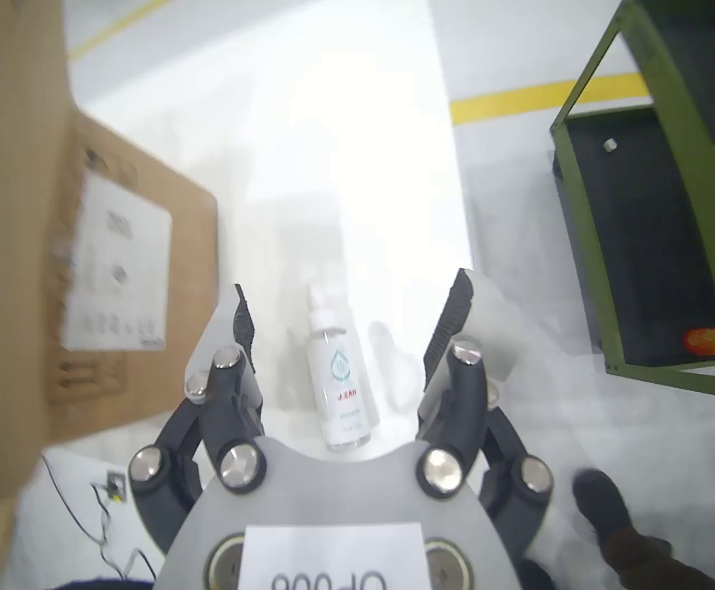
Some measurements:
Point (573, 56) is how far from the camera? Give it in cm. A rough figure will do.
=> ~79 centimeters
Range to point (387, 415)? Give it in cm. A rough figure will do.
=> ~24 centimeters
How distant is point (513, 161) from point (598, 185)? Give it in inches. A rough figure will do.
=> ~10 inches
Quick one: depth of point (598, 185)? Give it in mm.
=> ~613 millimeters
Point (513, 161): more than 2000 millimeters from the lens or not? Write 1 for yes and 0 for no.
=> 0
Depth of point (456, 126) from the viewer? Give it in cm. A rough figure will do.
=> ~87 centimeters
